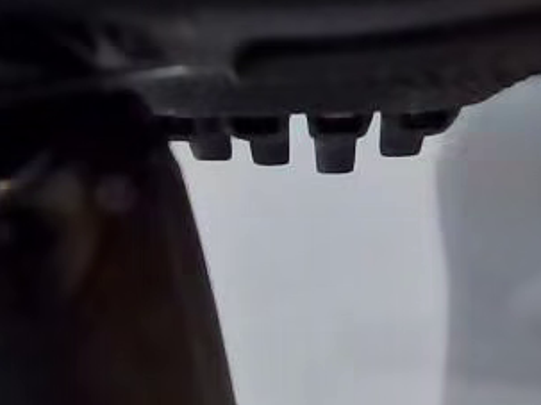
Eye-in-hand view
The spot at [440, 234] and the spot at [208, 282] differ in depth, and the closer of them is the spot at [208, 282].
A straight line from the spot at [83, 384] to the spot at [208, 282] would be 1.8 cm long.
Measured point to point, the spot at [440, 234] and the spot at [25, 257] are 14.6 cm apart.
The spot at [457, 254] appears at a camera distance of 16.7 cm.
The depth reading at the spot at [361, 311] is 17.5 cm.
